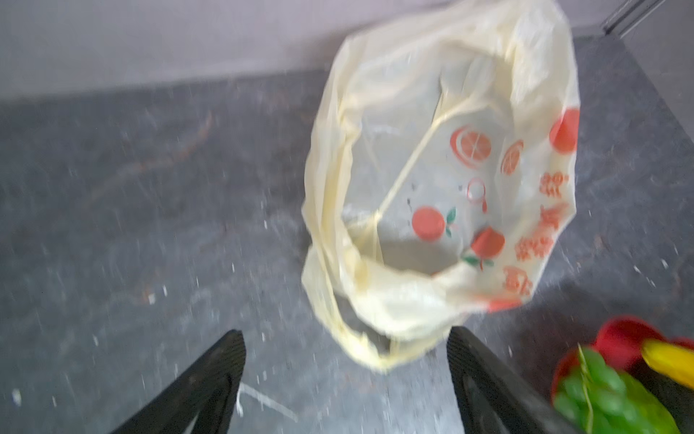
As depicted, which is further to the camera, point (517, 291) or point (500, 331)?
point (500, 331)

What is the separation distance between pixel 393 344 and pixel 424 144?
251 mm

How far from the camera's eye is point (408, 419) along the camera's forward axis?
255mm

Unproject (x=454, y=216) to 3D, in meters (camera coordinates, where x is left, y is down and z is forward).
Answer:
(-0.145, 0.010, 0.327)

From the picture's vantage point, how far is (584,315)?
306mm

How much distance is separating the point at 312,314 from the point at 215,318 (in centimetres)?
10.5

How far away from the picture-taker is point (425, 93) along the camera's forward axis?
37.4 cm

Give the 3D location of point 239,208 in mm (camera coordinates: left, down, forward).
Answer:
(133, 0, 302)

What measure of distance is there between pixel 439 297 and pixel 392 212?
11.9 centimetres

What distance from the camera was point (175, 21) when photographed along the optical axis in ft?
0.992

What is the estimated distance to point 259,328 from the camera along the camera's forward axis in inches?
10.47

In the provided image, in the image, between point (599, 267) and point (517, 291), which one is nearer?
point (517, 291)

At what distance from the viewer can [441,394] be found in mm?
264

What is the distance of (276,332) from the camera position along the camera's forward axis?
0.266 meters

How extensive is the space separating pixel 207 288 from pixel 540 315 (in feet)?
1.312

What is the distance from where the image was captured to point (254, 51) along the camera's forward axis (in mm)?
360

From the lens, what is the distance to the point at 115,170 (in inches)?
11.83

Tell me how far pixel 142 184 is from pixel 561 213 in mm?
480

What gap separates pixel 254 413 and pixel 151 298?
158 millimetres

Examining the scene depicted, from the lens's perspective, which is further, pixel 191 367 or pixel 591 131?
pixel 591 131

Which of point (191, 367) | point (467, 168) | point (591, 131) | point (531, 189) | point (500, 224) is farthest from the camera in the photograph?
point (591, 131)

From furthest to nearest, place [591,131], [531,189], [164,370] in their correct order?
[591,131]
[531,189]
[164,370]

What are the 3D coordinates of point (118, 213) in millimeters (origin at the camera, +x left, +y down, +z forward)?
(270, 7, 286)
